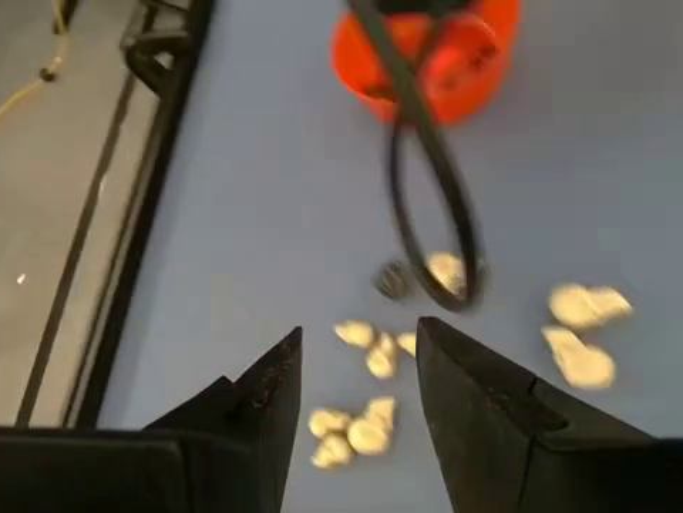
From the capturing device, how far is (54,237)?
174.7 cm

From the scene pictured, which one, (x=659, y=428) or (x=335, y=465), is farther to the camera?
(x=335, y=465)

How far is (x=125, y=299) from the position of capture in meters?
0.360

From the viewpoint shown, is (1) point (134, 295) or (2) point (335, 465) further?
(1) point (134, 295)

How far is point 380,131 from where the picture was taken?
330 mm

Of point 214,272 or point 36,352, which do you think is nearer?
point 214,272

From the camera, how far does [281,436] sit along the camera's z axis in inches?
2.98

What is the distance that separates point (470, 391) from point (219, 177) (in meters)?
0.331

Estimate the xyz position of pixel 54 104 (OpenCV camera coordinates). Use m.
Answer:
(-1.353, -0.715, 2.064)

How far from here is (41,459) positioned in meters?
0.034

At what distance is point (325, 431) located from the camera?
26.2 centimetres

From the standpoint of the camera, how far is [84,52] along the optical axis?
2114 mm

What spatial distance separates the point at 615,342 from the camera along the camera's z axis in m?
0.238

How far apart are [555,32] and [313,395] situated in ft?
0.912

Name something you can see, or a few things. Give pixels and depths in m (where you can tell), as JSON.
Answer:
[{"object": "cream trinkets", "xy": [366, 426], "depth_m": 0.248}, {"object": "black cable", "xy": [454, 197]}]

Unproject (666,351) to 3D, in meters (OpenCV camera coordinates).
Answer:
(0.154, 0.045, 0.230)

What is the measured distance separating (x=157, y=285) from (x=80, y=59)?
89.84 inches

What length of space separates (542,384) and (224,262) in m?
0.293
